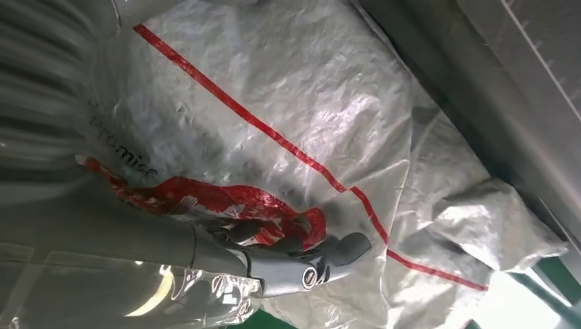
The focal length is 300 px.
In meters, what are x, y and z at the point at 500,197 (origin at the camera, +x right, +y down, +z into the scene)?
(0.126, 0.017, 0.175)

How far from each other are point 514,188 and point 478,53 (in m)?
0.102

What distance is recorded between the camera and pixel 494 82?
0.128m

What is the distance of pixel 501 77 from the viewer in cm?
12.6

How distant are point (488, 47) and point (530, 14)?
0.051ft

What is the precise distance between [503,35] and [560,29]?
0.070 ft

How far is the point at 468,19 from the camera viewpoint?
114mm

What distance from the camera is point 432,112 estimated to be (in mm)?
160

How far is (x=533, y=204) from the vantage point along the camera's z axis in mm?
187

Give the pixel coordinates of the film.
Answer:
[225,202]

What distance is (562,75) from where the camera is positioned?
0.122 meters

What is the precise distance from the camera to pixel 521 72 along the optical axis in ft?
0.401

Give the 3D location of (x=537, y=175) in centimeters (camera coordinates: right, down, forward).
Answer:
(13.7, 0.4, 16.2)

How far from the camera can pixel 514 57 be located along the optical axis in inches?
4.66
